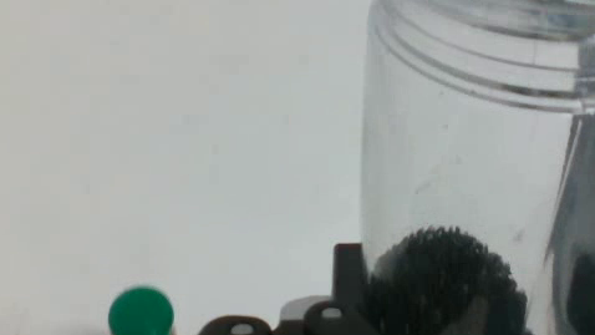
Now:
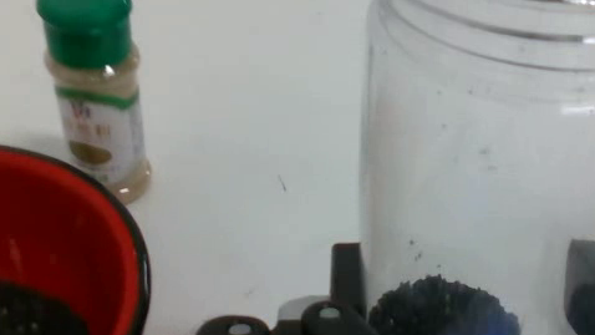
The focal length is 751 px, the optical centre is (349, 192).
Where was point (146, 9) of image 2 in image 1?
[180, 189]
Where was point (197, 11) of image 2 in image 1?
[220, 192]
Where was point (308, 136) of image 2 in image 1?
out of view
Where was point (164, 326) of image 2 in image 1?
out of view
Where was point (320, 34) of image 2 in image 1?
[315, 221]
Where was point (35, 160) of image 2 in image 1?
out of view
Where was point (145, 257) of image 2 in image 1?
out of view
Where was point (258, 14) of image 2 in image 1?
[268, 196]
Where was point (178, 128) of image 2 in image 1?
[197, 326]
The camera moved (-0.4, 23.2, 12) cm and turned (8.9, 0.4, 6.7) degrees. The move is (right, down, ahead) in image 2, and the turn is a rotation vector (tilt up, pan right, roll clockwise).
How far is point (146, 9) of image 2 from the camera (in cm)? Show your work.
Same point in image 1: (180, 189)
Lens distortion: small
With the camera's turn undone = (180, 189) rotated by (-8.9, -0.4, -6.7) degrees = (180, 327)
Shift in y = 327 - 9 = 318 px
Pixels from centre = 327 - 192 = 135 px
Depth = (focal length × move down - pixels from centre × move ahead) / shift = (751 × 23.2 - 135 × 12) / 318 = (17423.2 - 1620) / 318 = 15803.2 / 318 = 49.7 cm
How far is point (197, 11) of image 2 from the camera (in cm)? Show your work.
Same point in image 1: (220, 192)
Lens distortion: small
With the camera's turn undone = (220, 192) rotated by (-8.9, -0.4, -6.7) degrees = (221, 325)
Shift in y = 325 - 11 = 314 px
Pixels from centre = 325 - 192 = 133 px
Depth = (focal length × move down - pixels from centre × move ahead) / shift = (751 × 23.2 - 133 × 12) / 314 = (17423.2 - 1596) / 314 = 15827.2 / 314 = 50.4 cm
